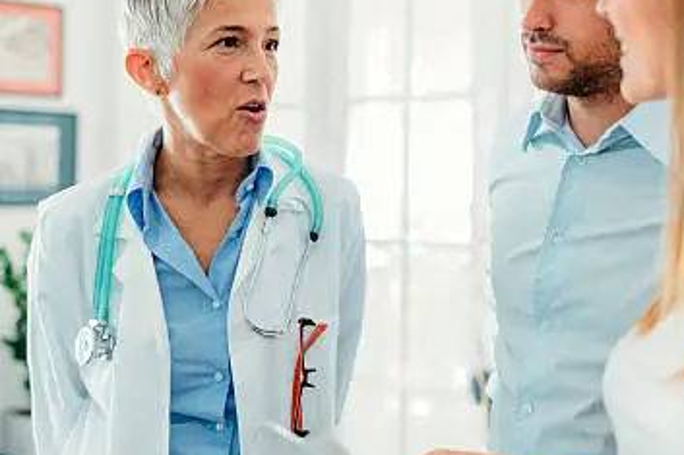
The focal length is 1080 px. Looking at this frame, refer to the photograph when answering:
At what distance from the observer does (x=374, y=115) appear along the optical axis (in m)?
3.59

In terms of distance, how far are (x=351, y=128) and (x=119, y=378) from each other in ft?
6.94

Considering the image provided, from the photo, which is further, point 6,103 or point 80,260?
point 6,103

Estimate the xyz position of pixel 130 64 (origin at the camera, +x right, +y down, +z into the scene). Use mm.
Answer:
(-369, -284, 1876)

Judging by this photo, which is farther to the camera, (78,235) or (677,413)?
(78,235)

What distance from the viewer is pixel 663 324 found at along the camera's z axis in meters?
1.02

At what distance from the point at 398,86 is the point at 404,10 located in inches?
9.7

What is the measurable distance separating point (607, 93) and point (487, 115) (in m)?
1.64

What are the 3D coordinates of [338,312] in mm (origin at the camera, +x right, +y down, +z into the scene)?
(-7, 150, 1912)

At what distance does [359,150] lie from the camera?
3653mm

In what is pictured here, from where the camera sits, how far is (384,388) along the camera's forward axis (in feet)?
11.6

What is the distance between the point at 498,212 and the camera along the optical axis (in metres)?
1.70

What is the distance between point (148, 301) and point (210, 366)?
144mm

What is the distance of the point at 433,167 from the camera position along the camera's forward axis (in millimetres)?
3373

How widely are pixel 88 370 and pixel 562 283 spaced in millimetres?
788

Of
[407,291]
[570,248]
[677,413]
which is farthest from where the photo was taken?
[407,291]

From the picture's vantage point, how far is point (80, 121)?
422 centimetres

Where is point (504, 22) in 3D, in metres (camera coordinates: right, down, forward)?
(0.48, -0.60, 3.13)

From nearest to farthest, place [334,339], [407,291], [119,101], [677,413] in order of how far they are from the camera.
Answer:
[677,413]
[334,339]
[407,291]
[119,101]

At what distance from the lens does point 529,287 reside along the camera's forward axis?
161 cm

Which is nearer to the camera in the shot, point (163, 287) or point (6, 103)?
point (163, 287)

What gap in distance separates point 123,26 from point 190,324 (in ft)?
1.81

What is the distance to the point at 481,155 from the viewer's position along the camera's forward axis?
3196mm
